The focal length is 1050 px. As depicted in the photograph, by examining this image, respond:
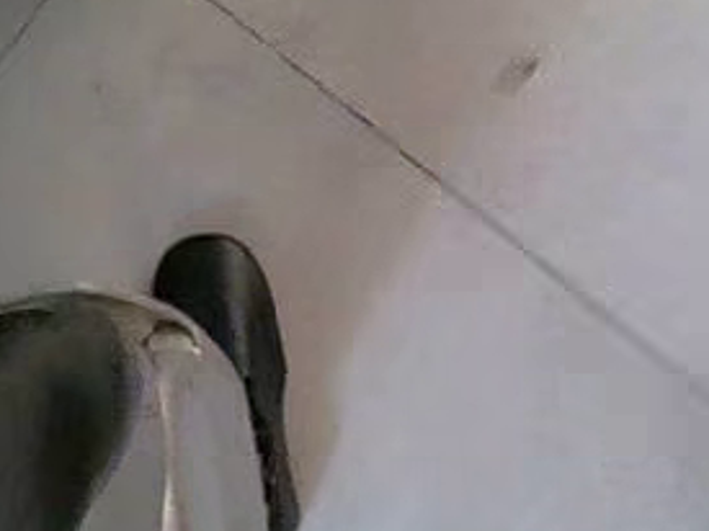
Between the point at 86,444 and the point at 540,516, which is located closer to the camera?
the point at 86,444

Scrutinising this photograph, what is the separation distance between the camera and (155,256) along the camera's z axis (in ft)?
2.00

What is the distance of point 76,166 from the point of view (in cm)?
60.6

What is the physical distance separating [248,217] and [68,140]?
0.12 metres

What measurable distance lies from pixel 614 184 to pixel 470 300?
0.11 meters

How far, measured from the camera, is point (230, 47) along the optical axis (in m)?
0.60

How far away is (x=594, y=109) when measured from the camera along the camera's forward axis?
59.9 centimetres

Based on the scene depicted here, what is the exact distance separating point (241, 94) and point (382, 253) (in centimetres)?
12.4

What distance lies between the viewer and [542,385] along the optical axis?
0.61 meters

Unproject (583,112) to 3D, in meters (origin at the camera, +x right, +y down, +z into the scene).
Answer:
(0.133, -0.089, 0.600)

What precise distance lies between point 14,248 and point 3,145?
0.200ft

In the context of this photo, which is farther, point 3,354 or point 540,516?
point 540,516

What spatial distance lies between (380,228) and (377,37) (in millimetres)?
111

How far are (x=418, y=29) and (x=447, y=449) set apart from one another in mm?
247

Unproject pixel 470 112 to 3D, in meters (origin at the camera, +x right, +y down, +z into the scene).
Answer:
(0.067, -0.089, 0.599)

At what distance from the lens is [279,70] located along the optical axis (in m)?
0.60

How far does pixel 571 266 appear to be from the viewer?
606 millimetres

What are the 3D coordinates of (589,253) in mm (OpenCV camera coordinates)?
(137, -6, 605)

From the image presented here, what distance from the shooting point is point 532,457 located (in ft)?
2.02

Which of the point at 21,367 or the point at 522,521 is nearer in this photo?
the point at 21,367

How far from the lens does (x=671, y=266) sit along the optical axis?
60.6 cm
